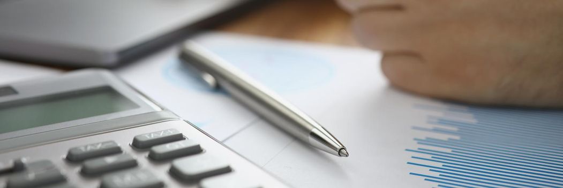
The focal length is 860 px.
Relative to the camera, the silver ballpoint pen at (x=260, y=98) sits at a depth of 0.411 metres.
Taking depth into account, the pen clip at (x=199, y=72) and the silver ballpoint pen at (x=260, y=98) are 0.068 metres apart.
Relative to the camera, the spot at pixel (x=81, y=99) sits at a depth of 0.383 metres.
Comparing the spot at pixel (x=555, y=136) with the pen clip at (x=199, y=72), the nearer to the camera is the spot at pixel (x=555, y=136).
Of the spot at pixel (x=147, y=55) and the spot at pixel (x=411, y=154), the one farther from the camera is the spot at pixel (x=147, y=55).
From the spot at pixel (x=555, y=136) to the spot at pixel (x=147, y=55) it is 0.244 metres.
